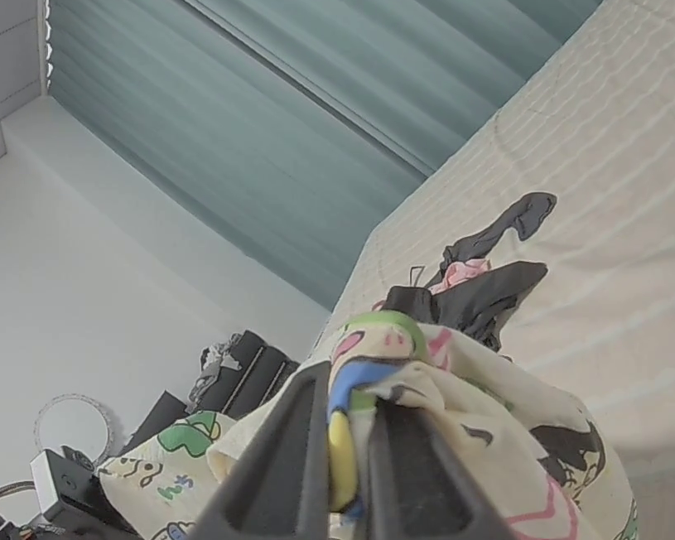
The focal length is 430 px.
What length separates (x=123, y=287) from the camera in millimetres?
2973

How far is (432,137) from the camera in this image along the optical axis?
5.833 ft

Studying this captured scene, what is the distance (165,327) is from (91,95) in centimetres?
171.9

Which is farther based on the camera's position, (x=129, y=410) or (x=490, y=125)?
(x=129, y=410)

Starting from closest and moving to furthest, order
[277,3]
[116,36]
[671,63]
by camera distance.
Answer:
[671,63] → [277,3] → [116,36]

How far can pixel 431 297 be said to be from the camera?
2.388ft

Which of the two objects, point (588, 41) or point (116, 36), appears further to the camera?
point (116, 36)

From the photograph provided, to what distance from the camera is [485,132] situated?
4.088ft

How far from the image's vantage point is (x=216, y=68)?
6.385ft

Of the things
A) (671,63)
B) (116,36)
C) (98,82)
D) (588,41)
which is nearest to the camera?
(671,63)

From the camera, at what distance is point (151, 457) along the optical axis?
0.812 ft

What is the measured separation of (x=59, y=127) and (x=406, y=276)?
117.36 inches

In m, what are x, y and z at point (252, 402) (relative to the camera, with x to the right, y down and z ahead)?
(-0.534, 0.859, 2.770)

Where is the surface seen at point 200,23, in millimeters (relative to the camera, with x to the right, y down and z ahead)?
(-678, -1150, 1771)

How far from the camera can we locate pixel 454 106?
1.623m

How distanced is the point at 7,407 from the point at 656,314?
3.232 meters

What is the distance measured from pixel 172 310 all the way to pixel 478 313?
283.1cm

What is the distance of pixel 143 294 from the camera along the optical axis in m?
3.023

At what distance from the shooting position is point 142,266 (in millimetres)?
2956

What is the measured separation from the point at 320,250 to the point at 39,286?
2000mm

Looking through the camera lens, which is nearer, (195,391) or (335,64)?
(335,64)

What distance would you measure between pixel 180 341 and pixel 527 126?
108.33 inches

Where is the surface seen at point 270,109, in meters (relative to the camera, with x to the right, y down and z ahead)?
(-0.339, -0.784, 2.017)
